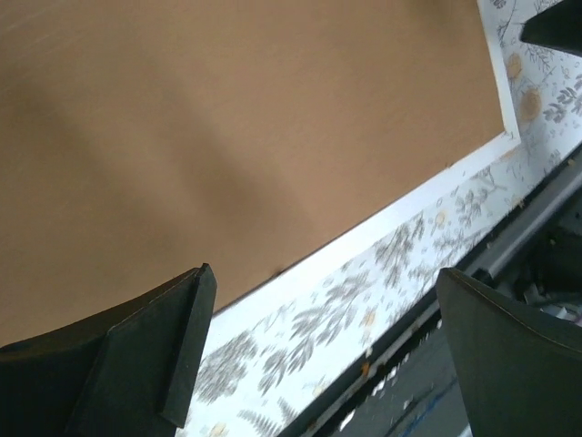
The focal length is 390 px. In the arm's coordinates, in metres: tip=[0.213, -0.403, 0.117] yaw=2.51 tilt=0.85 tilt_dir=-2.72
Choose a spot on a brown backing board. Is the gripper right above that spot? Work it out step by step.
Brown backing board: at (180, 134)
Going straight down, the gripper lands at: (249, 232)
Error right in the image: about -0.036 m
Error up in the image: about 0.056 m
Image right, in the arm's axes = (cos(yaw), sin(yaw)) = (cos(2.51), sin(2.51)) = (-0.807, 0.590)
Image up, in the arm's axes = (-sin(yaw), cos(yaw)) = (-0.590, -0.807)
Move = error right * image right + error up * image up = -0.036 * (-0.807, 0.590) + 0.056 * (-0.590, -0.807) = (-0.004, -0.066) m
Goal = tip + move = (0.213, -0.403) + (-0.004, -0.066) = (0.209, -0.469) m
Length of the move = sqrt((-0.004)^2 + (-0.066)^2) = 0.066 m
Lined up (within 0.02 m)? 0.066 >= 0.02, so no
